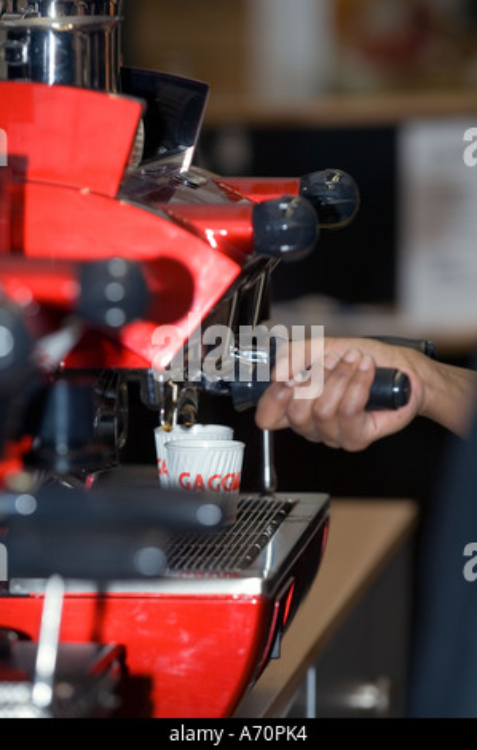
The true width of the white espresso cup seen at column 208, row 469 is 0.2 ft.
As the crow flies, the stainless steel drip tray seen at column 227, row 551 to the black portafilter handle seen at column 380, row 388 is 0.6 ft.
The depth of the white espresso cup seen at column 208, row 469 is 5.3 ft.
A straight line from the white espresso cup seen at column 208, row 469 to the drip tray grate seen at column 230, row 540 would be 0.2 ft long.
